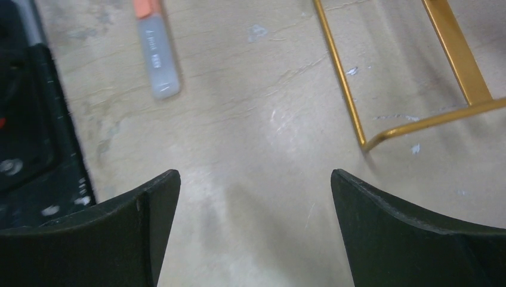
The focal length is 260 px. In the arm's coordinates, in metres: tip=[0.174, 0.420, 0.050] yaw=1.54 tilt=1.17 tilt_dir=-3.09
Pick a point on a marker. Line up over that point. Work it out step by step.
Marker: at (160, 66)
Going straight down, the gripper lands at: (266, 182)
Error right in the image ≈ -0.083 m
Error up in the image ≈ 0.094 m
Image right, in the arm's axes = (cos(yaw), sin(yaw)) = (cos(1.54), sin(1.54)) = (0.031, 1.000)
Image up, in the arm's axes = (-sin(yaw), cos(yaw)) = (-1.000, 0.031)
Move = error right * image right + error up * image up = -0.083 * (0.031, 1.000) + 0.094 * (-1.000, 0.031) = (-0.097, -0.080) m
Goal = tip + move = (0.174, 0.420) + (-0.097, -0.080) = (0.077, 0.340) m
Length of the move = sqrt((-0.097)^2 + (-0.080)^2) = 0.126 m
Already lined up (within 0.02 m)? 0.126 >= 0.02, so no
